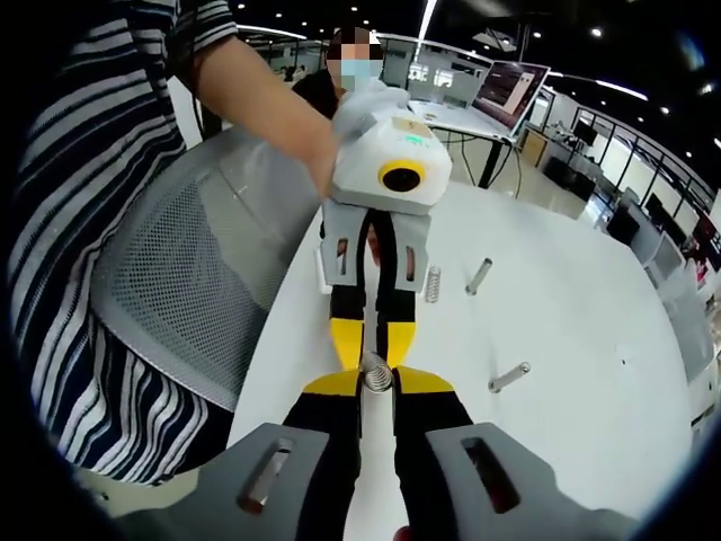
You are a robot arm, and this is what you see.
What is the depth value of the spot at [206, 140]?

About 8 inches.

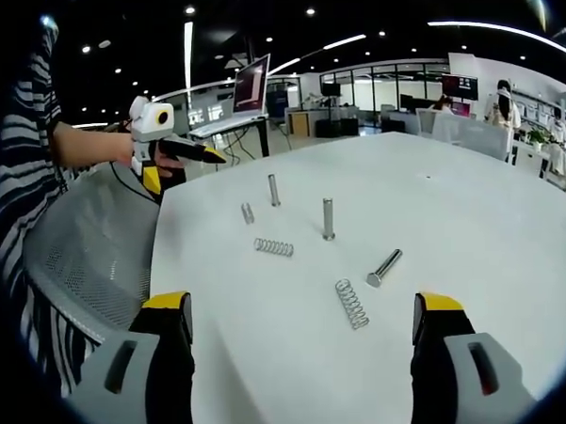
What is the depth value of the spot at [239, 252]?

About 10 inches.

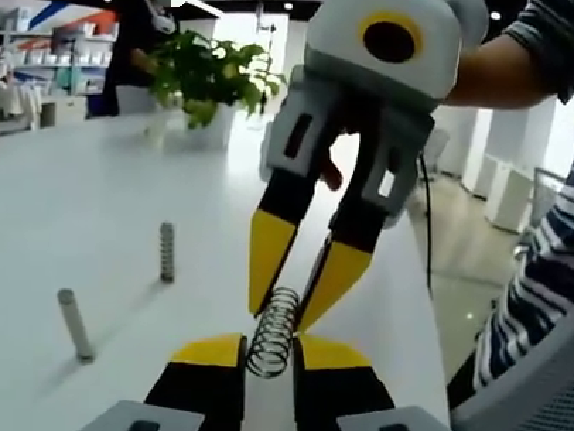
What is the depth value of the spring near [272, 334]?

About 5 inches.

